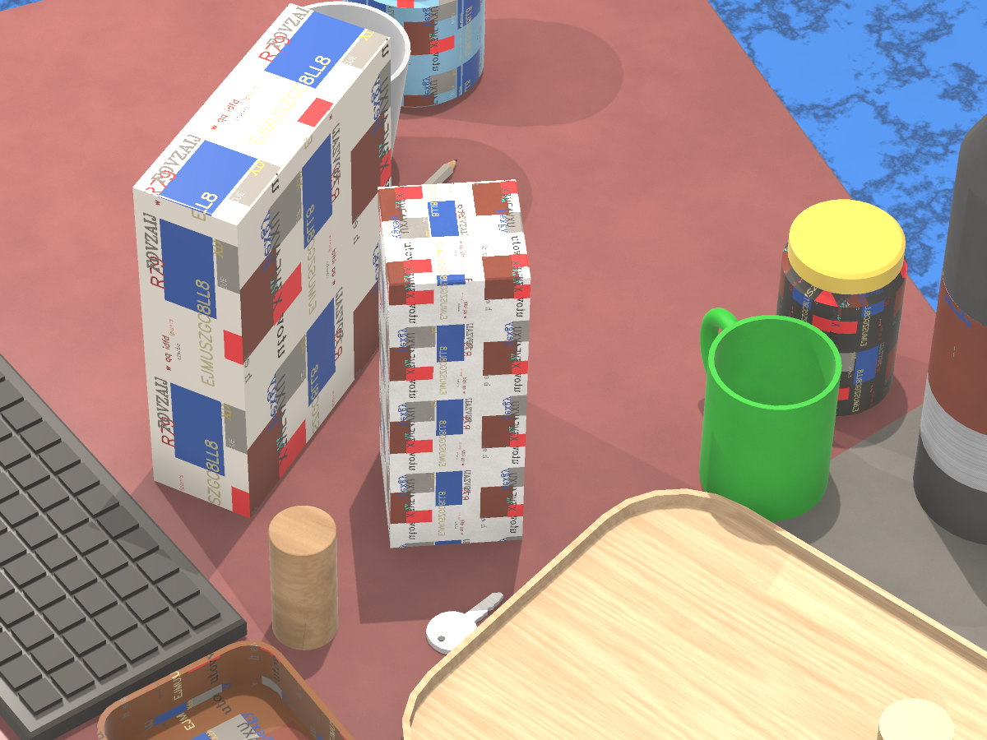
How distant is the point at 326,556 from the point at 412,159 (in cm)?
37.8

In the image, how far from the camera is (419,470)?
6.249 feet

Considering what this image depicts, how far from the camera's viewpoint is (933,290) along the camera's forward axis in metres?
2.988

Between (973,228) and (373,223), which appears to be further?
(373,223)

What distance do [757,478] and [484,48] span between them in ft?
1.342

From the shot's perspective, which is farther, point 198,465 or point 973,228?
point 198,465

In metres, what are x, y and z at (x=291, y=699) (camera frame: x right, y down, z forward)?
(-0.101, 0.165, 1.857)

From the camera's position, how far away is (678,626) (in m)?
1.906

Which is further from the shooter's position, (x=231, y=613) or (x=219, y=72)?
(x=219, y=72)

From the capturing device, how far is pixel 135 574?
1908mm

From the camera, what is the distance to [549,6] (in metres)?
2.259

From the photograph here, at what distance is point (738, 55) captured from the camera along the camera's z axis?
222.9 cm

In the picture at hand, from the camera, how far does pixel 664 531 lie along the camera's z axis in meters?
1.953

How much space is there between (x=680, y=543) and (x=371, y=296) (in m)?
0.221

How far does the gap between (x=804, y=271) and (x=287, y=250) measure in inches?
10.98

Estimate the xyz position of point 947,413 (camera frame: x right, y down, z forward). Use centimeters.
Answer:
(23.4, 2.2, 190.8)

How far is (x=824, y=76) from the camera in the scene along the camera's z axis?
124.86 inches

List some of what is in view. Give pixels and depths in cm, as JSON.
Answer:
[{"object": "mug", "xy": [767, 412], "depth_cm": 190.4}]
